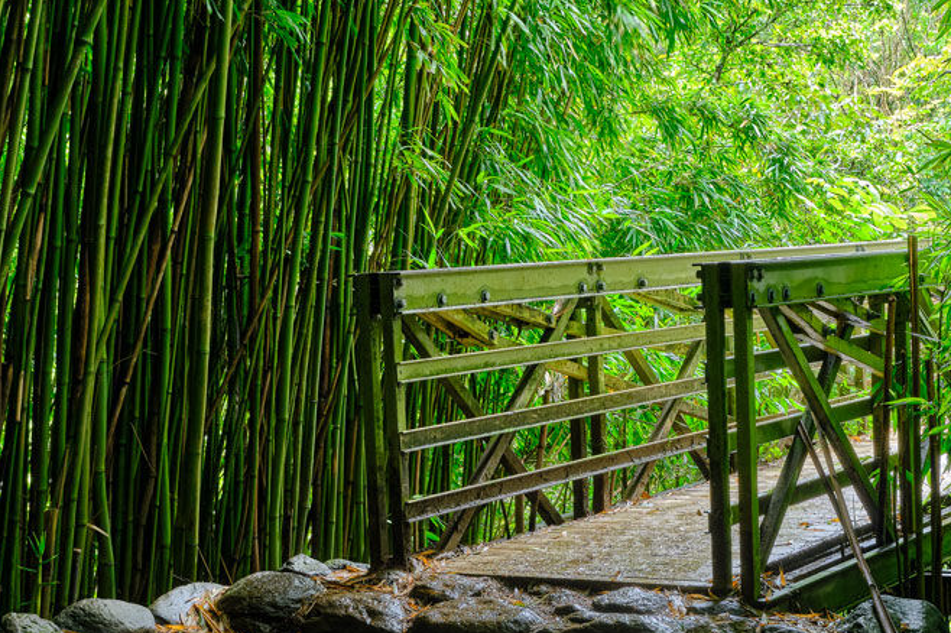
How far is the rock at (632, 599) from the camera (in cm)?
287.9
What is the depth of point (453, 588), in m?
3.02
